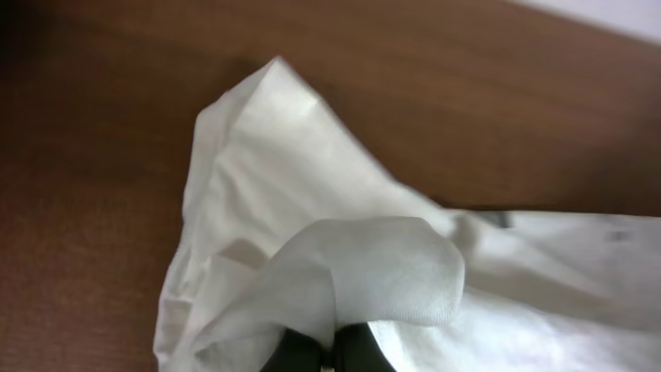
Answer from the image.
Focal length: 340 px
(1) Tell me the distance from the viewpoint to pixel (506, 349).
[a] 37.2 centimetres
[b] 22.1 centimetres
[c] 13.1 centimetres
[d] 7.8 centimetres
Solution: b
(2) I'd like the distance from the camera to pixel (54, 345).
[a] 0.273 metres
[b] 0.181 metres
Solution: b
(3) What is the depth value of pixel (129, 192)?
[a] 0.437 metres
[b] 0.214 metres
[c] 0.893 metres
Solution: b
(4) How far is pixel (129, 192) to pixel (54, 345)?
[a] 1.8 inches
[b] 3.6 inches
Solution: b
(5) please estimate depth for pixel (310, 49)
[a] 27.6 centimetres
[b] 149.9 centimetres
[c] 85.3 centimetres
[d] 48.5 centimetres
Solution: a
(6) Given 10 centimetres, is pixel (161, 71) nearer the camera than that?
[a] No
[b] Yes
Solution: a
